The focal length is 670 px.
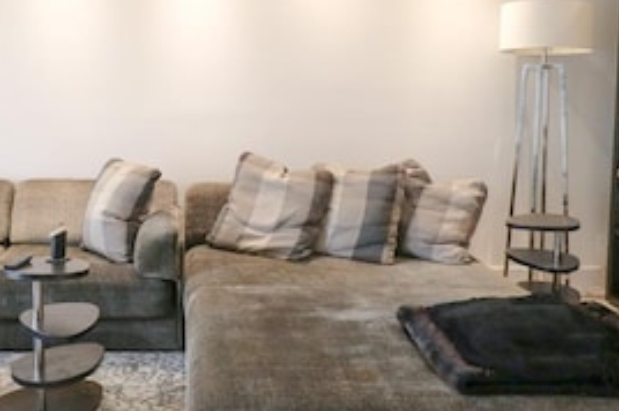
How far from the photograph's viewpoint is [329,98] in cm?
398

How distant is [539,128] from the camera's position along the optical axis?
13.8ft

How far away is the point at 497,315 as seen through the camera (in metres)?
2.38

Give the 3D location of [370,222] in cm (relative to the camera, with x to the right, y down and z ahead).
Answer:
(27, 7, 338)

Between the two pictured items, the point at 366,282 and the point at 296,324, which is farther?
the point at 366,282

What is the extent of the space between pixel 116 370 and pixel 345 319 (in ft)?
3.60

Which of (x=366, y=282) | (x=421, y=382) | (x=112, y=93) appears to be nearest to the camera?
(x=421, y=382)

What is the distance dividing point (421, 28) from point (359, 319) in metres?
2.09

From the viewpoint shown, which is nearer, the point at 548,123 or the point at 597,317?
the point at 597,317

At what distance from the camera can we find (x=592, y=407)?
209cm

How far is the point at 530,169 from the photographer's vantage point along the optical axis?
4.29 meters

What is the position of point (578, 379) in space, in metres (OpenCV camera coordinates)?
(0.73, 0.48, 2.14)

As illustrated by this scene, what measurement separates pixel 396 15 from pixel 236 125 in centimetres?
112

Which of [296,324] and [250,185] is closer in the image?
[296,324]

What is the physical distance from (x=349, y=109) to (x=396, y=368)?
2.12 m

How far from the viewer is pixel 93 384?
8.97 ft

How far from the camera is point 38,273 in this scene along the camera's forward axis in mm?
2251

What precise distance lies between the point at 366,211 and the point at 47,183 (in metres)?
1.76

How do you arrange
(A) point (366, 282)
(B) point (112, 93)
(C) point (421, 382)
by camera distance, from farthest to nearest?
(B) point (112, 93) → (A) point (366, 282) → (C) point (421, 382)

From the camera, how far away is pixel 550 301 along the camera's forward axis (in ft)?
8.49

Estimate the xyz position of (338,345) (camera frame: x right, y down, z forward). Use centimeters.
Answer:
(7, 45, 231)

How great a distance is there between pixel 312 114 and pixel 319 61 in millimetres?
313

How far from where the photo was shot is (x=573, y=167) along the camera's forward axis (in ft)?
14.2
